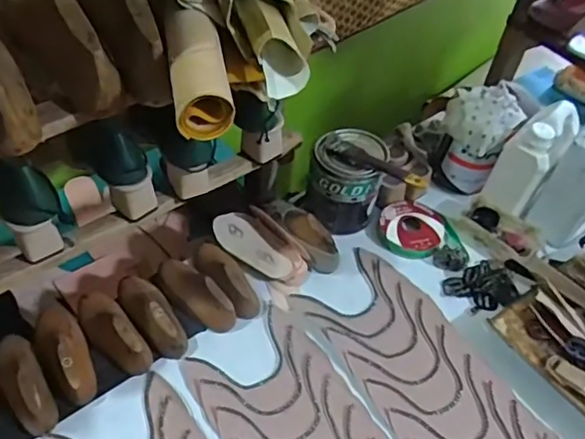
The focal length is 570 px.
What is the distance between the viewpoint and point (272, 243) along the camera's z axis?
0.833 metres

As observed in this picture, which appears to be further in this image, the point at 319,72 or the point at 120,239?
the point at 319,72

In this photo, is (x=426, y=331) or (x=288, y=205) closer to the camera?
(x=426, y=331)

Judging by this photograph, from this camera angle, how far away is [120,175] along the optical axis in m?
0.683

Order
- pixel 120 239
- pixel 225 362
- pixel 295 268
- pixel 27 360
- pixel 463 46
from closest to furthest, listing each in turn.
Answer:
1. pixel 27 360
2. pixel 225 362
3. pixel 295 268
4. pixel 120 239
5. pixel 463 46

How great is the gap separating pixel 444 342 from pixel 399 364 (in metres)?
0.074

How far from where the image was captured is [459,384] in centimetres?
73.9

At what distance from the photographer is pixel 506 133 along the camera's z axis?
86.9 centimetres

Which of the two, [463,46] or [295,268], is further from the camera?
[463,46]

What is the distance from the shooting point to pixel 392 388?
72.4 cm

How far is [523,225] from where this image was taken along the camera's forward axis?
2.882 feet

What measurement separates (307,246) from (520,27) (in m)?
0.684

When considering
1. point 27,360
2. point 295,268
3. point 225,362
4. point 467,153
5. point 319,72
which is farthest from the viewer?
point 319,72

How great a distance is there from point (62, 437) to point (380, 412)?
0.376 m

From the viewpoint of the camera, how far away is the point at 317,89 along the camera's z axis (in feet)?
4.978

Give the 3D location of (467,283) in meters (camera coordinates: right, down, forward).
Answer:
(0.252, 0.092, 0.832)

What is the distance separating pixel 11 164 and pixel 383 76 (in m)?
1.214

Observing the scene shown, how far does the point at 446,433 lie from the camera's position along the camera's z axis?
2.282 ft

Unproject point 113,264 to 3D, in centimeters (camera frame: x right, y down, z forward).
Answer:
(-30.7, 7.7, 97.3)

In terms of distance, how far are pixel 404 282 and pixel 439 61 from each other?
1054 millimetres

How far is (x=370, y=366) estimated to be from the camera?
741mm

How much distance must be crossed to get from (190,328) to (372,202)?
0.330 meters

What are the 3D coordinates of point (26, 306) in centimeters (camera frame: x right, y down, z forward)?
(-42.3, 13.8, 89.5)
